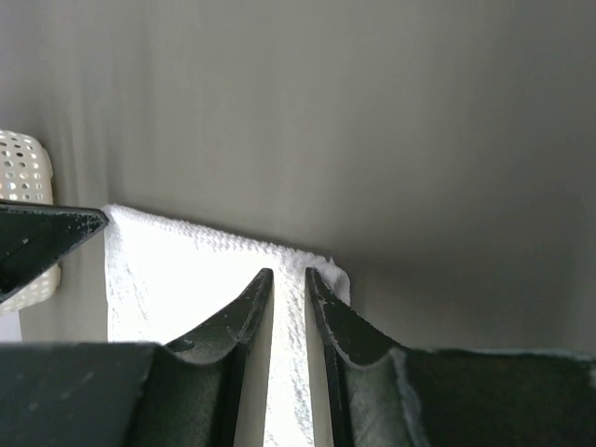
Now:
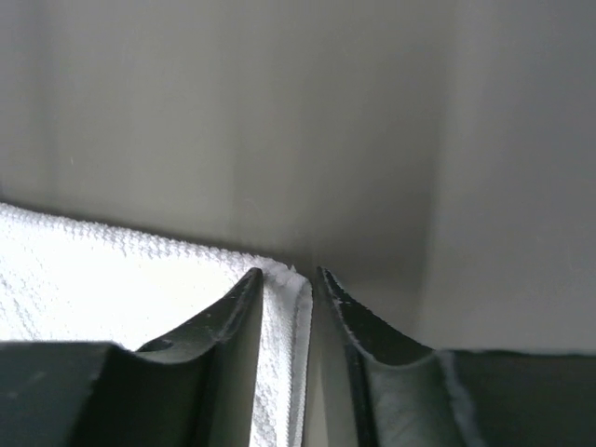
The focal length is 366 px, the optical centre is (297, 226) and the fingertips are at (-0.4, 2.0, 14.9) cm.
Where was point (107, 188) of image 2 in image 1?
[190, 191]
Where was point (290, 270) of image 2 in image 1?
[328, 262]
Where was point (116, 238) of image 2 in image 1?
[192, 233]
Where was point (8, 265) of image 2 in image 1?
[129, 256]
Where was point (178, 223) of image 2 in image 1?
[241, 221]
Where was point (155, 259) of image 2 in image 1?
[217, 252]
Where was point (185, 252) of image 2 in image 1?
[240, 246]
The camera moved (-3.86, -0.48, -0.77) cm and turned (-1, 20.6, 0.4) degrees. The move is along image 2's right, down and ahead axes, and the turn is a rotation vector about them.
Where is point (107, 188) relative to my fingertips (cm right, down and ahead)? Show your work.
Match in image 1: (190, 191)
Lens distortion: small
Corrected for the turn = (190, 191) rotated by (1, -20.6, -0.4) degrees = (21, 178)
Disparity in x = 21 - 107 = -86 px
Pixels from centre = 21 - 297 = -276 px
Depth = (focal length * move right - pixels from centre * move ahead) / disparity = (366 * (-3.86) - (-276) * (-0.77)) / (-86) = (-1412.76 - 212.52) / (-86) = -1625.28 / (-86) = 18.9 cm
Right of the camera = (x - centre x) * depth / focal length = (107 - 297) * 18.9 / 366 = -9.8 cm
Down from the camera = (y - centre y) * depth / focal length = (188 - 226) * 18.9 / 366 = -2.0 cm
From the fingertips = (right, down, depth) - fingertips = (-9.8, -2.0, 18.9) - (-0.4, 2.0, 14.9) = (-9.4, -4.0, 4.0) cm
Between the fingers? no
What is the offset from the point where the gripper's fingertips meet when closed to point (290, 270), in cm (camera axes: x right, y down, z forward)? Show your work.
Match in image 1: (328, 262)
Lens distortion: small
Corrected for the turn = (328, 262) rotated by (1, -20.6, -0.4) degrees = (194, 257)
Disparity in x = 194 - 290 = -96 px
Pixels from centre = 194 - 297 = -103 px
Depth = (focal length * move right - pixels from centre * move ahead) / disparity = (366 * (-3.86) - (-103) * (-0.77)) / (-96) = (-1412.76 - 79.31) / (-96) = -1492.07 / (-96) = 15.5 cm
Right of the camera = (x - centre x) * depth / focal length = (290 - 297) * 15.5 / 366 = -0.3 cm
Down from the camera = (y - centre y) * depth / focal length = (270 - 226) * 15.5 / 366 = 1.9 cm
From the fingertips = (right, down, depth) - fingertips = (-0.3, 1.9, 15.5) - (-0.4, 2.0, 14.9) = (0.1, -0.1, 0.6) cm
Between the fingers? yes
